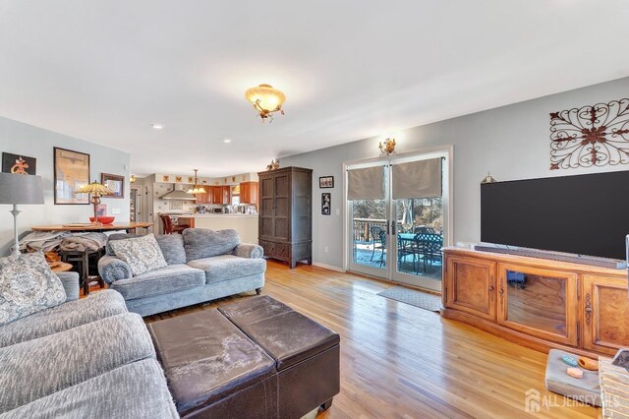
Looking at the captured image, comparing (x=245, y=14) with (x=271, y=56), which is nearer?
(x=245, y=14)

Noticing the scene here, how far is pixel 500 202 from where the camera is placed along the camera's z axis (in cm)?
275

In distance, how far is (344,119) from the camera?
3.67 meters

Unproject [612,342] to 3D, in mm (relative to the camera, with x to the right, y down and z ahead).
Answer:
(2325, 1038, 2043)

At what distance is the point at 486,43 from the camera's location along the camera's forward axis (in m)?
1.96

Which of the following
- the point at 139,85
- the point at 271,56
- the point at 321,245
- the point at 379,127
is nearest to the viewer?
the point at 271,56

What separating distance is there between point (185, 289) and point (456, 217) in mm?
3636

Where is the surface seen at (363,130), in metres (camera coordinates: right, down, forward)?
(0.78, -1.27, 4.20)

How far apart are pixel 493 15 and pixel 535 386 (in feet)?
8.34

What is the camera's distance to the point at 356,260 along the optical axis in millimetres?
5008

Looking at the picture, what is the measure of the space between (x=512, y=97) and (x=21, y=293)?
4.82 metres

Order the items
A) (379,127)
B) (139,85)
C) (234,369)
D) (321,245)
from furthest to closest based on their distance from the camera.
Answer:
1. (321,245)
2. (379,127)
3. (139,85)
4. (234,369)

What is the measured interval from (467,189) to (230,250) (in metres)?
3.59

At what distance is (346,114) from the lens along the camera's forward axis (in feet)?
11.4

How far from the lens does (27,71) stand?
7.66 feet

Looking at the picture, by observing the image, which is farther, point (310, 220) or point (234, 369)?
point (310, 220)

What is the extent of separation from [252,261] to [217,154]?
3.50m

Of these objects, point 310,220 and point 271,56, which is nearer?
point 271,56

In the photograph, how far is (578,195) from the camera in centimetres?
218

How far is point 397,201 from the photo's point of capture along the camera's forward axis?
4.34 m

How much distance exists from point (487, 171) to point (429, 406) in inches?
110

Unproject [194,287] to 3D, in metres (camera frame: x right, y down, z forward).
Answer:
(-1.47, 0.95, 3.20)

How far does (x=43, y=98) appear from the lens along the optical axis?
9.66 feet
